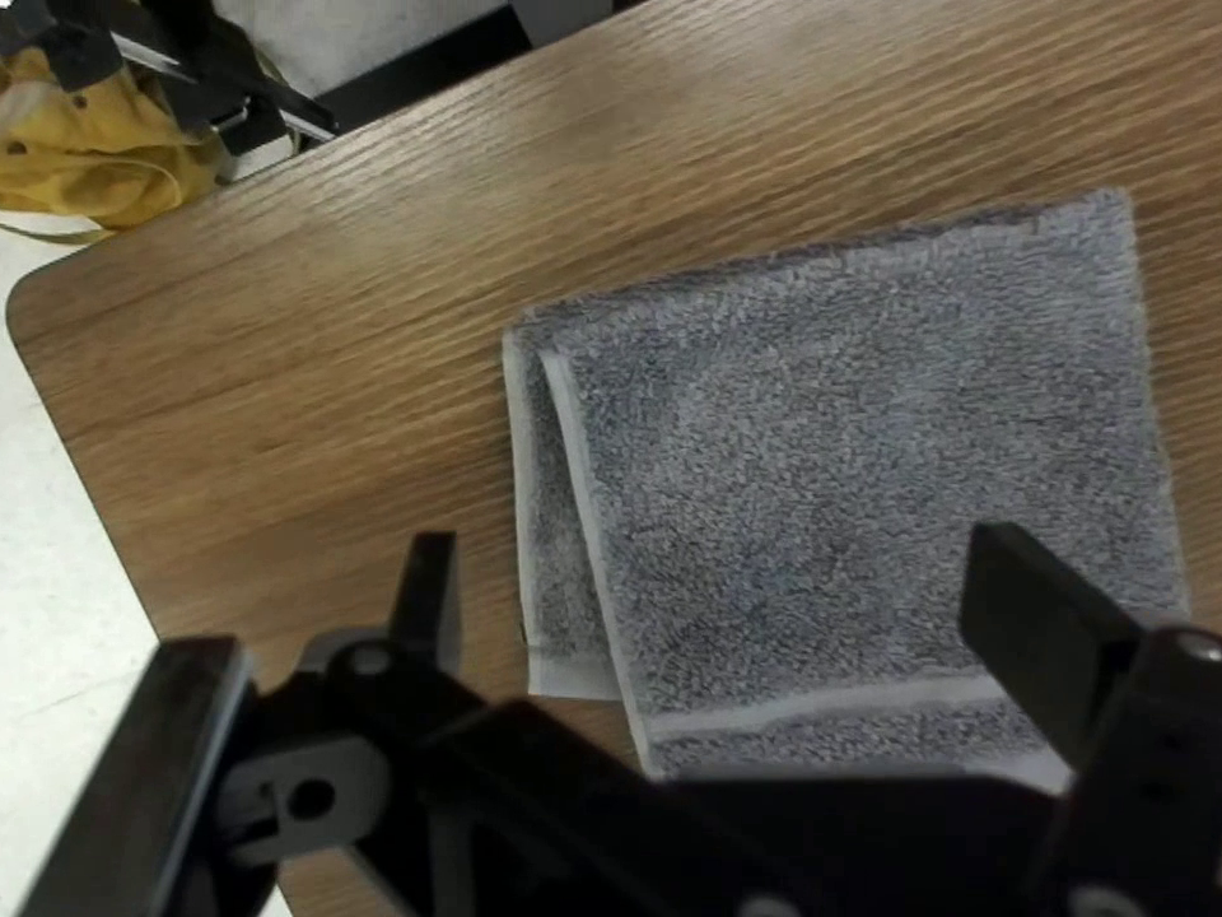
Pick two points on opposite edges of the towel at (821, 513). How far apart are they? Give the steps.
Actual size ≈ 21.1 cm
Opposite edges: (520, 558), (1165, 463)
Apparent size = √((1165 − 520)² + (558 − 463)²) = 652 px
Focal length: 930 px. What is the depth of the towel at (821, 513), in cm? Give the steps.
Distance = focal length × actual size / apparent size = 930 × 21.1 / 652 = 30.1 cm
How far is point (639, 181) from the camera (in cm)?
29.8
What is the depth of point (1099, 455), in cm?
29.9
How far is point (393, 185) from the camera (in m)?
0.304
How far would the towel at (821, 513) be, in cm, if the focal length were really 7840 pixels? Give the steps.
Distance = focal length × actual size / apparent size = 7840 × 21.1 / 652 = 253.7 cm
